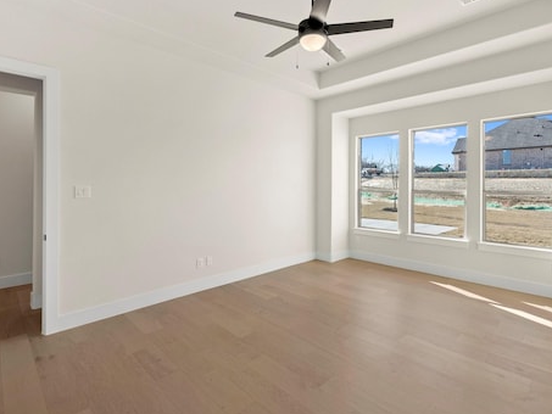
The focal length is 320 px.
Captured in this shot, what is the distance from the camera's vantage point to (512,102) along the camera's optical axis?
13.7 feet

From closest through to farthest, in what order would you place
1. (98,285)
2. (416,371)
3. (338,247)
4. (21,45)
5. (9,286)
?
1. (416,371)
2. (21,45)
3. (98,285)
4. (9,286)
5. (338,247)

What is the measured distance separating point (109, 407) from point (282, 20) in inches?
146

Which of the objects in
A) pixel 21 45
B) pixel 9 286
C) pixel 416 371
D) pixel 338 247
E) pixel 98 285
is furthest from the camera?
pixel 338 247

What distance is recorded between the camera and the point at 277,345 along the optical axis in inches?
113

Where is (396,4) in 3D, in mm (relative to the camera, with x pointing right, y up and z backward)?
(1220, 2054, -3144)

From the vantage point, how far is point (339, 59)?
9.62 feet

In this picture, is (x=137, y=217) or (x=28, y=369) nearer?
(x=28, y=369)

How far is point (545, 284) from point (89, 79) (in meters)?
5.80

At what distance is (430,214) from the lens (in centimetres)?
524

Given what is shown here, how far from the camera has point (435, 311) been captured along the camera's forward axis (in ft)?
11.7

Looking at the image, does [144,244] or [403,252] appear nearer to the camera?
[144,244]

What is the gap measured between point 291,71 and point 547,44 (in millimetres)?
3073

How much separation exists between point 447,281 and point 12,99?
21.9 ft

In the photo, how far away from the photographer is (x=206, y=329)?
3205mm

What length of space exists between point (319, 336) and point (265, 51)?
350 cm

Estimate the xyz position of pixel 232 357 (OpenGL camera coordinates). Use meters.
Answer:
(-0.36, -1.22, -2.68)

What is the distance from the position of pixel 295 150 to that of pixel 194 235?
2397 millimetres

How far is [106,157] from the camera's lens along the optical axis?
342 centimetres

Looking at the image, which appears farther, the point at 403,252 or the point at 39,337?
the point at 403,252

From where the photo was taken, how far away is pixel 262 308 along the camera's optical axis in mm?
3706

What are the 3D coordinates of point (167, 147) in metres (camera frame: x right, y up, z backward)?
(-1.32, 0.73, -3.90)

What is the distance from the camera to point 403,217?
5.45m
